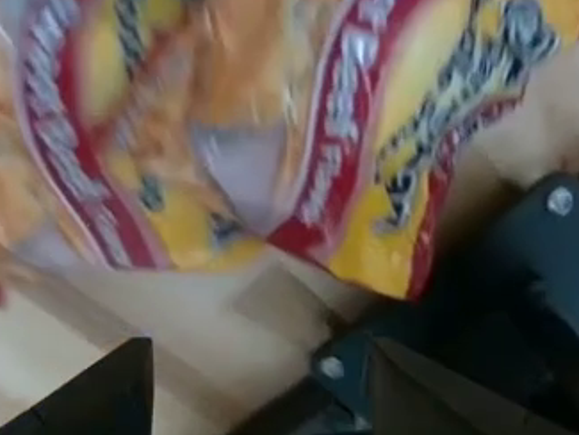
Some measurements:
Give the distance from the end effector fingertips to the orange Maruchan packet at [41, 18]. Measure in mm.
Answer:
111 mm
